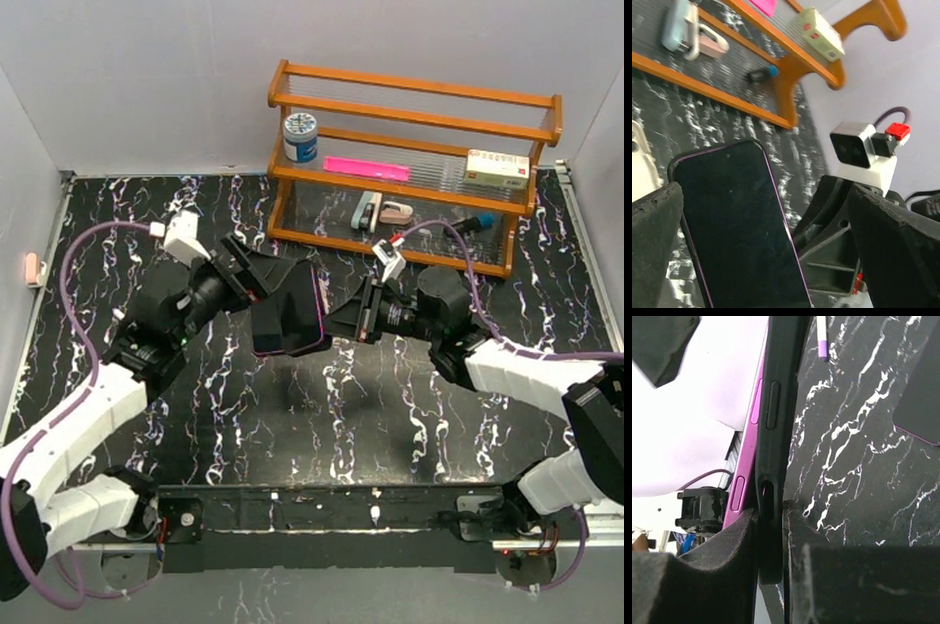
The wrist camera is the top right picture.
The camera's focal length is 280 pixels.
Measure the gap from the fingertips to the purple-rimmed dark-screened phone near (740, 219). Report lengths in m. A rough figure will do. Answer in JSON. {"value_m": 0.06}
